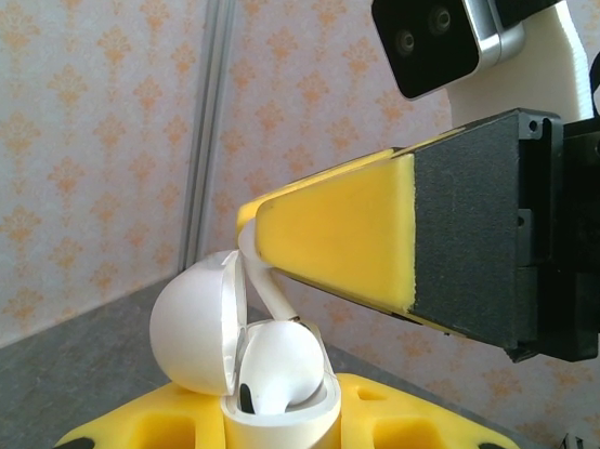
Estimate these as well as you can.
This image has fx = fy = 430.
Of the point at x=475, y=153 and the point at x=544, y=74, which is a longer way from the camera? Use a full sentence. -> Depth comparison of the point at x=475, y=153 and the point at x=544, y=74: the farther is the point at x=544, y=74.
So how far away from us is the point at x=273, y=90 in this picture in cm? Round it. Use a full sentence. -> Looking through the camera, the point at x=273, y=90 is about 75 centimetres away.
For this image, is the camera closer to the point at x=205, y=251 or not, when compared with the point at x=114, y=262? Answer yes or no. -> No.
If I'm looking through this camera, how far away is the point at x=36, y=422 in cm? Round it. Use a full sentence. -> In camera coordinates, the point at x=36, y=422 has a depth of 46 centimetres.
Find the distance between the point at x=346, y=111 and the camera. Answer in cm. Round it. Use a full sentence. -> Measured from the camera, the point at x=346, y=111 is 70 centimetres away.
